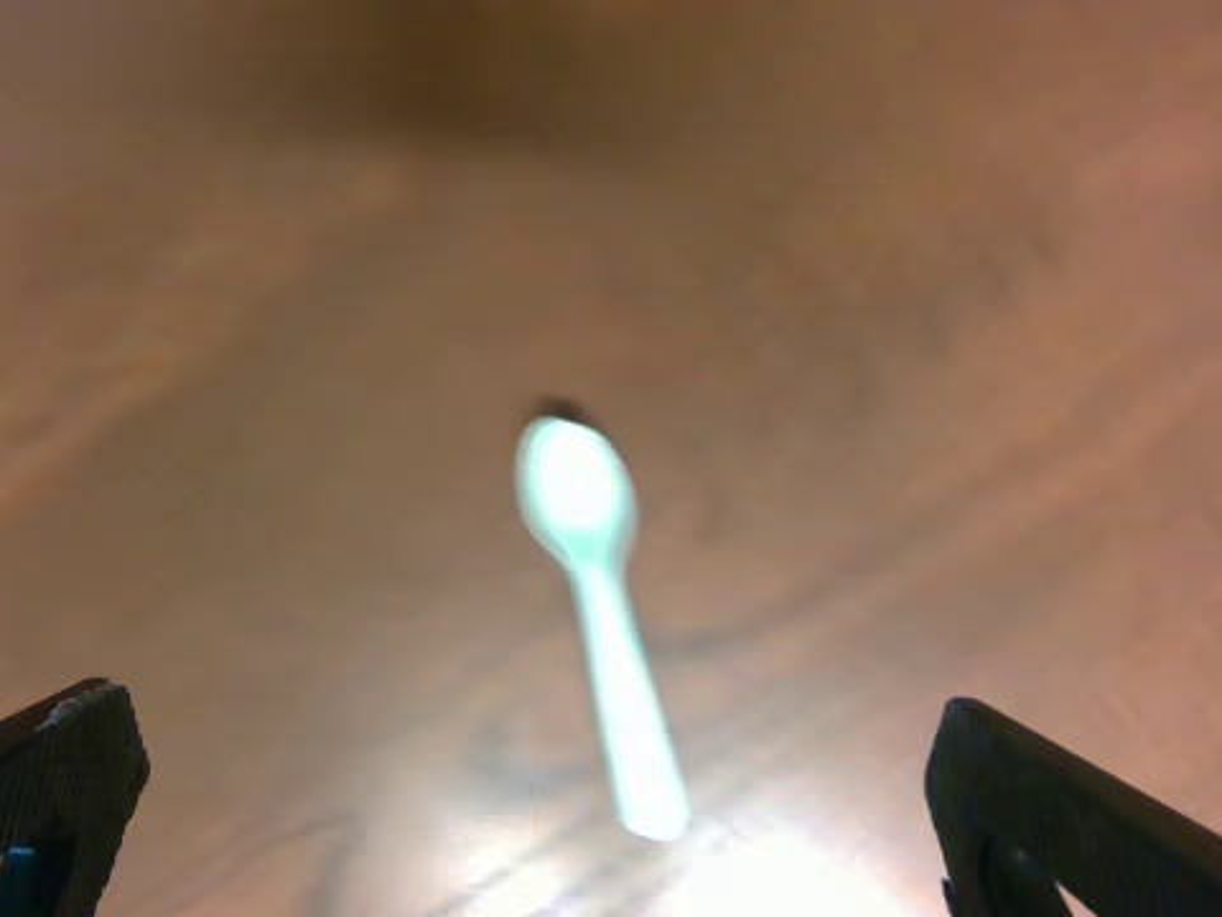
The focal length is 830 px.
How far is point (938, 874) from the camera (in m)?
0.309
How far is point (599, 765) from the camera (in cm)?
31.4
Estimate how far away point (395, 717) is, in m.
0.318
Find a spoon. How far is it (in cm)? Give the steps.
Location: (576, 500)
Edge pixels: (550, 417), (683, 832)
Span in the image = √((683 − 550)² + (832 − 417)²) = 436 px
Real span ≈ 16.6 cm
Depth = focal length × real span ÷ span in the image = 830 × 16.6 ÷ 436 = 31.6 cm
